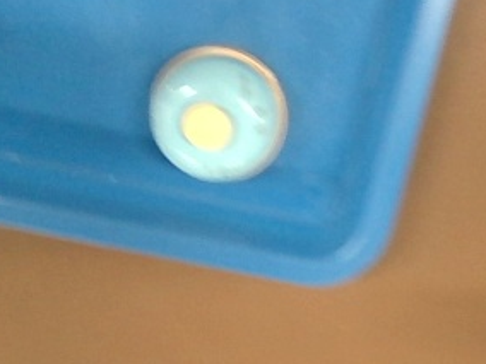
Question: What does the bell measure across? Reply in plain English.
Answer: A grasp on the bell requires a jaw opening of about 61 mm.

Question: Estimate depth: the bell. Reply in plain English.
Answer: The range from the camera to the bell is 289 mm.

